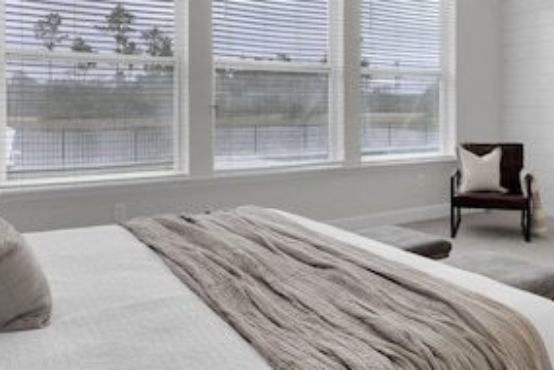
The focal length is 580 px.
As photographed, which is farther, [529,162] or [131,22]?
[529,162]

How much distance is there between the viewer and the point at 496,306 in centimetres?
151

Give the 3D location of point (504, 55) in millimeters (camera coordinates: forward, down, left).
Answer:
(5789, -1368, -2427)

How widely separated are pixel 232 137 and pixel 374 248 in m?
2.50

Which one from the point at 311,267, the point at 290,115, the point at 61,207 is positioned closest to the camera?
the point at 311,267

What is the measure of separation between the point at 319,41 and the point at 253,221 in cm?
260

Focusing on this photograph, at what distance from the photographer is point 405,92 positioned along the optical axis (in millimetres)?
5300

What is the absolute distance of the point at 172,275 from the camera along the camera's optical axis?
2.02m

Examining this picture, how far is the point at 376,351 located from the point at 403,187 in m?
4.14

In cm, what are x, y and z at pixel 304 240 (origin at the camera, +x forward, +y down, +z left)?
(227, 20, -12)

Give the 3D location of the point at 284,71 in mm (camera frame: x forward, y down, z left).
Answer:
(4654, -927, -77)

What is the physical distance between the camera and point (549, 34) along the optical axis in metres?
5.25

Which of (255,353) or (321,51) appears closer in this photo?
(255,353)

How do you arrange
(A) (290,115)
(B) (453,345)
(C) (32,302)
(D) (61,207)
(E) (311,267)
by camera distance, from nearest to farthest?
(B) (453,345)
(C) (32,302)
(E) (311,267)
(D) (61,207)
(A) (290,115)

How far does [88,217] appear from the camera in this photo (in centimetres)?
408

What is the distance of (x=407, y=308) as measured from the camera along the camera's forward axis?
5.05 ft

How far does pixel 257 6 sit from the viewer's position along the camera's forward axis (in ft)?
14.7

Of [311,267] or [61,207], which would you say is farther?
[61,207]

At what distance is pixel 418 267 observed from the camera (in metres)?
1.93

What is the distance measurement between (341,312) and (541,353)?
505 millimetres

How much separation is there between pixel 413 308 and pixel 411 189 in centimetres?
397

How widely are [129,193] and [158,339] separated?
2792 millimetres

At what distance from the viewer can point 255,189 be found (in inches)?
181
